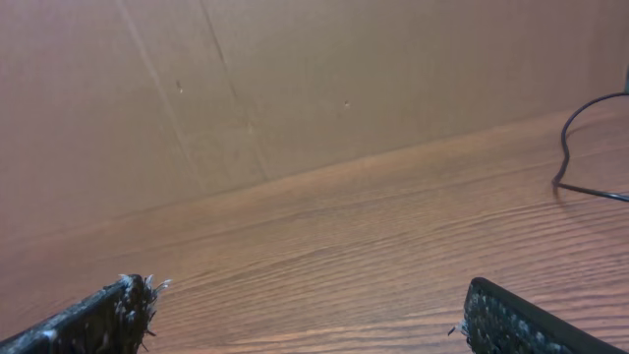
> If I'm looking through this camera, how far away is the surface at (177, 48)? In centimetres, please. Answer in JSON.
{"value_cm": 56.5}
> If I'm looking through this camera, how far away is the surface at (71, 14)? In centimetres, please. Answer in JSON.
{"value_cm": 54.9}
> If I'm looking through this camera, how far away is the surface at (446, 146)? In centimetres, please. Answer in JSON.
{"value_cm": 57.3}
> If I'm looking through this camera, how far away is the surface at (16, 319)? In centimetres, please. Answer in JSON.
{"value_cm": 47.5}
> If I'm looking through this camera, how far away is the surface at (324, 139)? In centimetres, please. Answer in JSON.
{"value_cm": 62.3}
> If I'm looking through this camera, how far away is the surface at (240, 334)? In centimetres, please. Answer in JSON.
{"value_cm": 32.9}
